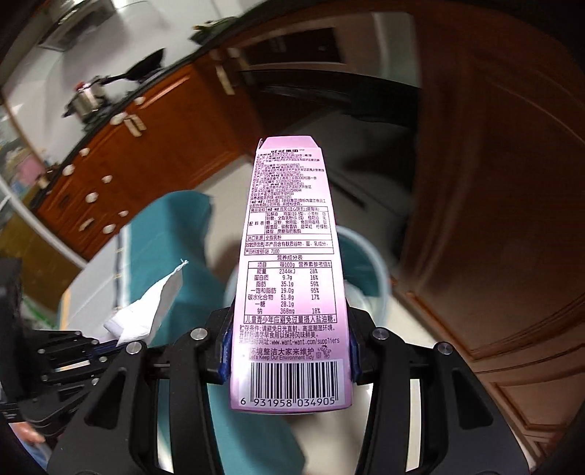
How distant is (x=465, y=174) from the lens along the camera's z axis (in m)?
0.197

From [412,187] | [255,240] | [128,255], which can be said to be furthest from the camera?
[128,255]

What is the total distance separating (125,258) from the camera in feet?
1.315

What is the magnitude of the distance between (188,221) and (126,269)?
0.647 feet

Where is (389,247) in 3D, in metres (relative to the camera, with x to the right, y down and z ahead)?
(0.237, 0.025, 0.496)

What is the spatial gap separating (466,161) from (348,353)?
0.246m

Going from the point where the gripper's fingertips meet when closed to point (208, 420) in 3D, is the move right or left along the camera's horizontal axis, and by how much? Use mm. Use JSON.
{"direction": "left", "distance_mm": 23}

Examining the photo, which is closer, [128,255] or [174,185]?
[128,255]

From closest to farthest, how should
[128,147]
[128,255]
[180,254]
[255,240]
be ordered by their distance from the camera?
[255,240] → [180,254] → [128,255] → [128,147]

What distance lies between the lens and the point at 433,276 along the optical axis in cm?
38.6

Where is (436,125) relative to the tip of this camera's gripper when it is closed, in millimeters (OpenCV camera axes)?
(166, -163, 62)

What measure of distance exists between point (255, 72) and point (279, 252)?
22.56 inches

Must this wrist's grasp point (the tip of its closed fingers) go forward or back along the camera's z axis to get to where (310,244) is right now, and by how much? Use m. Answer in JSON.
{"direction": "back", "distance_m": 0.028}

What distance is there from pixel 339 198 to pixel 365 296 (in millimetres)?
316

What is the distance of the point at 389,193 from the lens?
0.368 metres

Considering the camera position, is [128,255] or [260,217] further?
[128,255]

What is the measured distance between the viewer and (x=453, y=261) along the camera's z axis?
0.996 feet

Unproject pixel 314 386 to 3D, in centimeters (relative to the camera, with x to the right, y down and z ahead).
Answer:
(0.9, 5.3, 6.7)

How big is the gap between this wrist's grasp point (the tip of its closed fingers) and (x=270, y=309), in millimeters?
47

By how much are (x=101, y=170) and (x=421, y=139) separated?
52.84 inches

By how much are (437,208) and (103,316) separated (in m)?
0.634

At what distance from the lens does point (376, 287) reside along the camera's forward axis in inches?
11.48

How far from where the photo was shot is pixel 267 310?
0.275ft

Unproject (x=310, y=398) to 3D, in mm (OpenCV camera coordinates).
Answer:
(7, 57, 64)

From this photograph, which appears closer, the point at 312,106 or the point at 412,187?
the point at 412,187

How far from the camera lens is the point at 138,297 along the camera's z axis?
0.319m

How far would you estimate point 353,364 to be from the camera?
0.069 m
